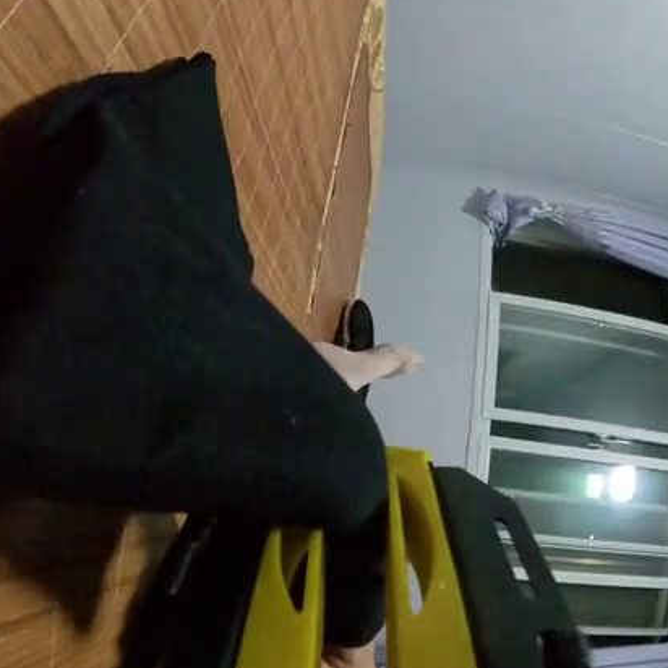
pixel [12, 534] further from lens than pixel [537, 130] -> no
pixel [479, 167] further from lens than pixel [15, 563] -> yes
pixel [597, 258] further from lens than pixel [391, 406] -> yes
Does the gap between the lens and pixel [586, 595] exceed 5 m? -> no
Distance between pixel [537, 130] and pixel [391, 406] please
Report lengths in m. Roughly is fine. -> 1.8 m
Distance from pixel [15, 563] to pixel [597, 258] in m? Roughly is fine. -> 3.4 m
